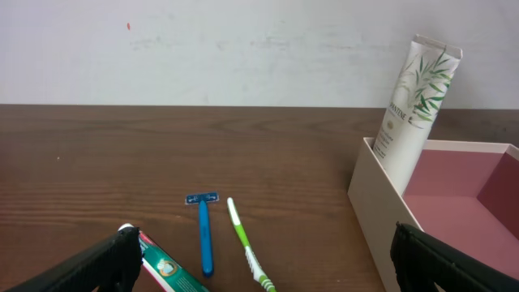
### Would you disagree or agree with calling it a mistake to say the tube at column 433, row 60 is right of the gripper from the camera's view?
disagree

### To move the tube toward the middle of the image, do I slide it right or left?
left

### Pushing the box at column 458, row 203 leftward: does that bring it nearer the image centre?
yes

